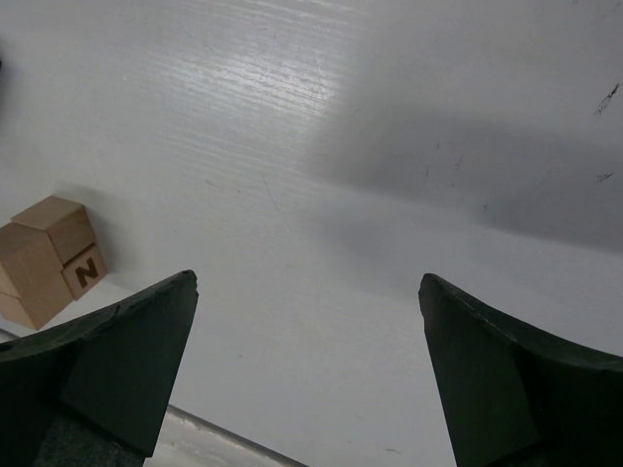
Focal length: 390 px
How far off is the point at (506, 254) from whoever took this picture? Tell me briefly. Answer: 6.7 in or so.
Which is nearer in depth, the point at (14, 441) or the point at (414, 93)? Tell me briefly. Answer: The nearer one is the point at (14, 441).
Is the point at (315, 319) set back farther from the camera than the point at (541, 78)? Answer: Yes.
